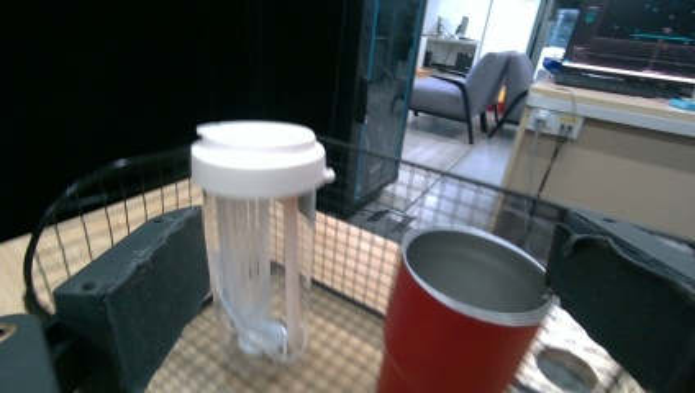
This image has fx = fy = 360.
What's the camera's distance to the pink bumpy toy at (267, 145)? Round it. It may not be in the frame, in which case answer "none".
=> none
Locate a bottle and estimate the distance from the camera (centimetres). It may not be in the frame, in which case answer "none".
=> (254, 238), 22 centimetres
